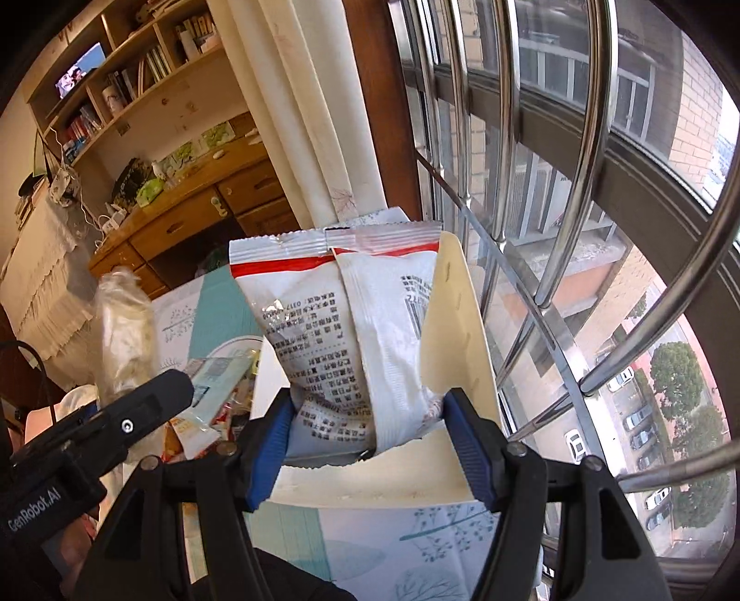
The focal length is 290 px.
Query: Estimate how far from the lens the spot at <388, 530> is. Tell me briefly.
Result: Estimated at 0.246 m.
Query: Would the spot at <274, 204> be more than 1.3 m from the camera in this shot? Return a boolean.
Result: false
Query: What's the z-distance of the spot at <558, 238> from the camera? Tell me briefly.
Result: 0.221 m.
